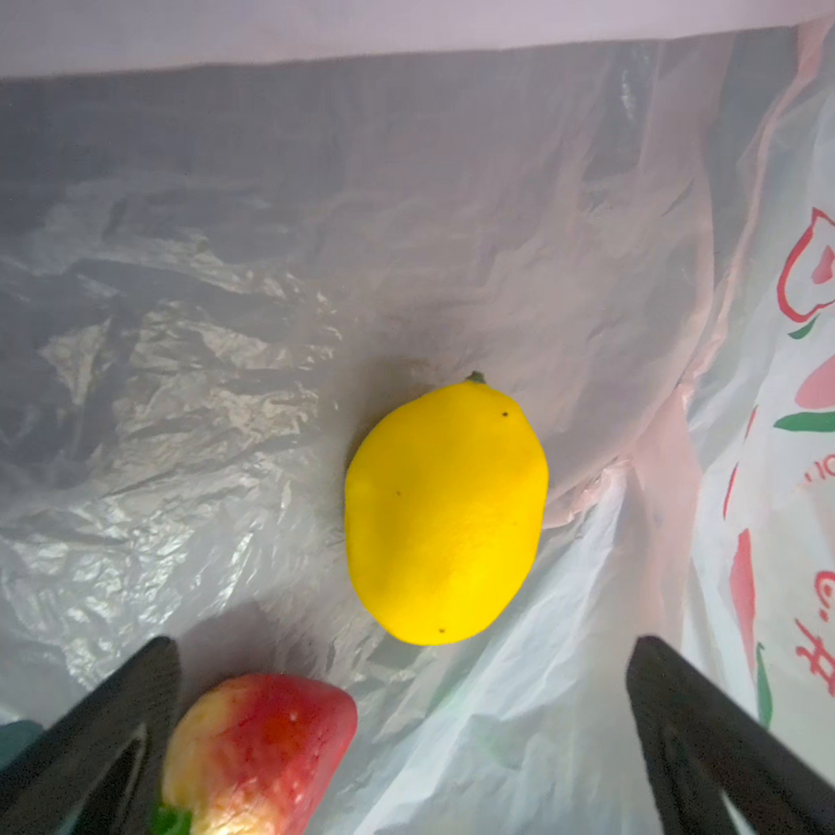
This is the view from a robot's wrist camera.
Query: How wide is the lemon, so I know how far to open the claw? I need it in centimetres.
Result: ~6.9 cm
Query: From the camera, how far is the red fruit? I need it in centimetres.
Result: ~13.3 cm
